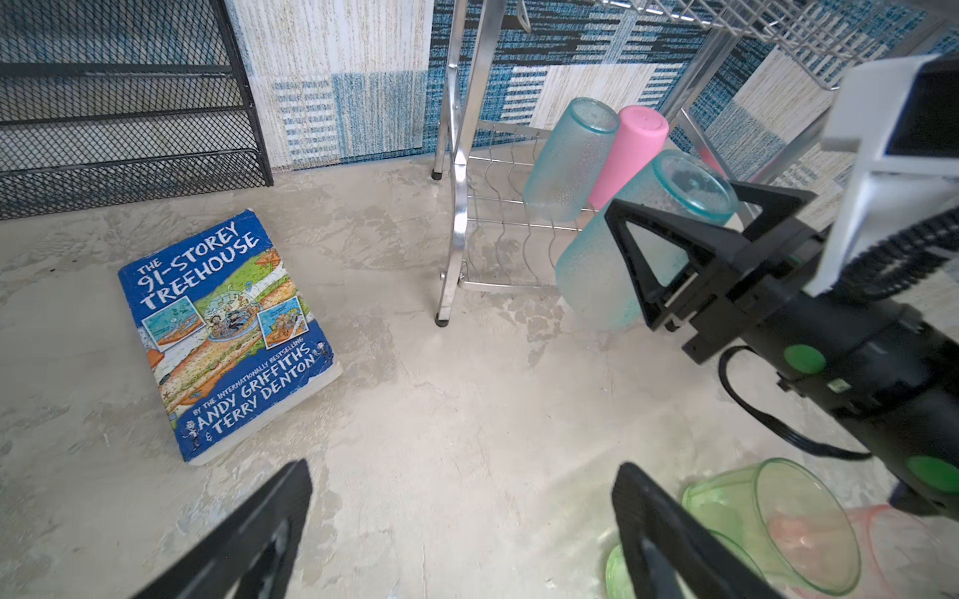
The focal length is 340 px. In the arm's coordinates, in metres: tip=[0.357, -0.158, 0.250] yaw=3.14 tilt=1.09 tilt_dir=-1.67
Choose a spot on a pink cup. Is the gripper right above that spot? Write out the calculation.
Pink cup: at (644, 128)
Going straight down, the gripper lands at: (408, 523)
Gap right in the image ≈ 0.232 m
Gap up in the image ≈ 0.349 m
Image right, in the arm's axes = (cos(yaw), sin(yaw)) = (cos(3.14), sin(3.14)) = (-1.000, 0.002)
Image up, in the arm's axes = (-sin(yaw), cos(yaw)) = (-0.002, -1.000)
Move = gap right × image right + gap up × image up = 0.232 × (-1.000, 0.002) + 0.349 × (-0.002, -1.000) = (-0.233, -0.349) m
Goal = tip + move = (0.357, -0.158) + (-0.233, -0.349) = (0.124, -0.507) m
Length of the move = √((-0.233)² + (-0.349)²) = 0.420 m
Lined up (within 0.02 m)? 0.420 ≥ 0.02, so no
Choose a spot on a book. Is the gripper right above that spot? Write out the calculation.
Book: at (238, 348)
Going straight down, the gripper lands at: (408, 523)
Gap right in the image ≈ -0.163 m
Gap up in the image ≈ 0.123 m
Image right, in the arm's axes = (cos(yaw), sin(yaw)) = (cos(3.14), sin(3.14)) = (-1.000, 0.002)
Image up, in the arm's axes = (-sin(yaw), cos(yaw)) = (-0.002, -1.000)
Move = gap right × image right + gap up × image up = -0.163 × (-1.000, 0.002) + 0.123 × (-0.002, -1.000) = (0.163, -0.123) m
Goal = tip + move = (0.357, -0.158) + (0.163, -0.123) = (0.520, -0.281) m
Length of the move = √(0.163² + (-0.123)²) = 0.204 m
Lined up (within 0.02 m)? 0.204 ≥ 0.02, so no
